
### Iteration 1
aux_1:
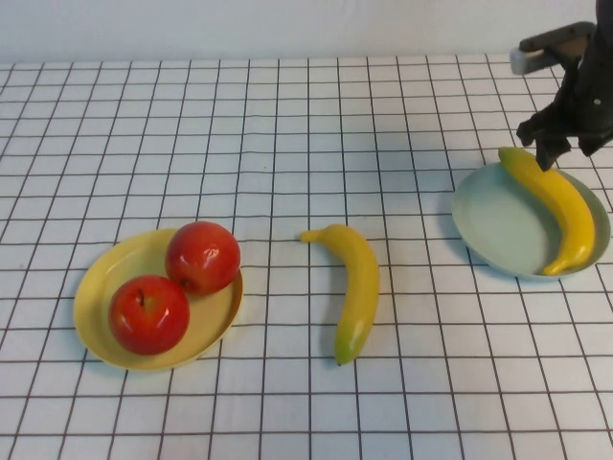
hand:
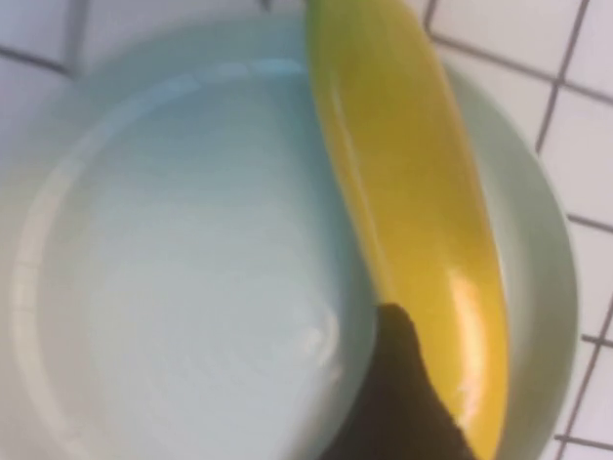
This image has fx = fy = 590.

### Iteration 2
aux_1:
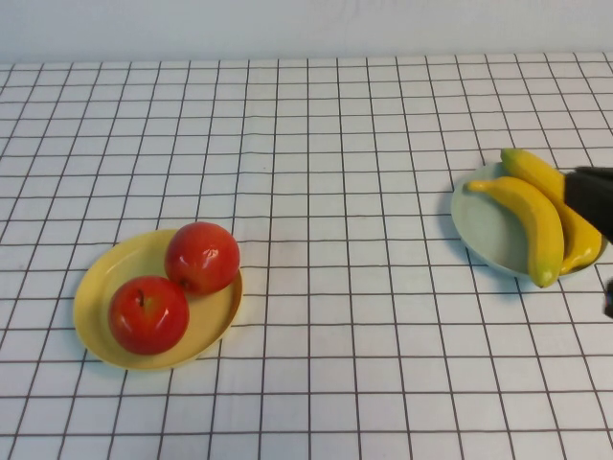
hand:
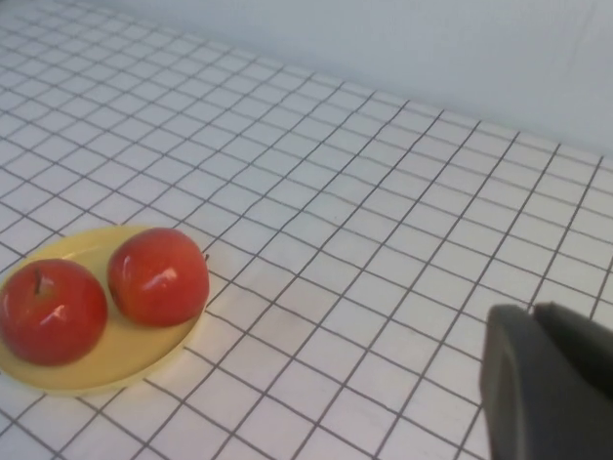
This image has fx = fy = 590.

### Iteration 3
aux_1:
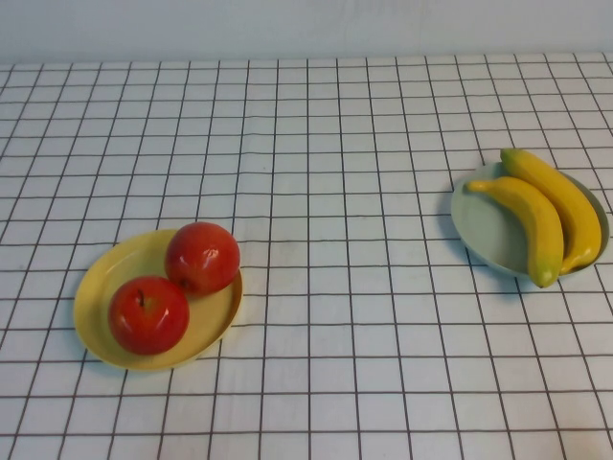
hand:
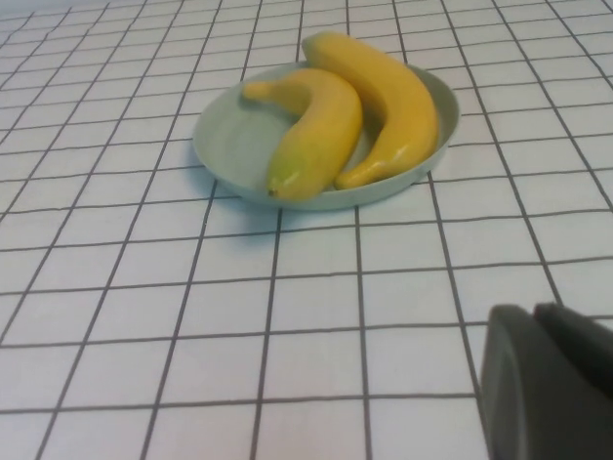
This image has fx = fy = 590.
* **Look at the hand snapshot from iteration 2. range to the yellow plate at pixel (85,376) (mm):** 437
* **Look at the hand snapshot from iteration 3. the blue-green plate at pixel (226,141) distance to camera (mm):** 503
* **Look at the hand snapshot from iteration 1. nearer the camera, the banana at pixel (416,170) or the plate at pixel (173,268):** banana
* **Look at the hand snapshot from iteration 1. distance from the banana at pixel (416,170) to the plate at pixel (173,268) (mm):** 95
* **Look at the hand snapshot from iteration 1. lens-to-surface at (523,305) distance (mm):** 221
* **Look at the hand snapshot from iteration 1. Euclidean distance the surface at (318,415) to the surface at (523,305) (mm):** 87
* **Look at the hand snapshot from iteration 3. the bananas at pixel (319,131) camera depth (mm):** 406
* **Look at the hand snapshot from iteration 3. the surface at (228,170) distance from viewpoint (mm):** 464
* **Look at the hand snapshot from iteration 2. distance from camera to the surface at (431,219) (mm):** 577
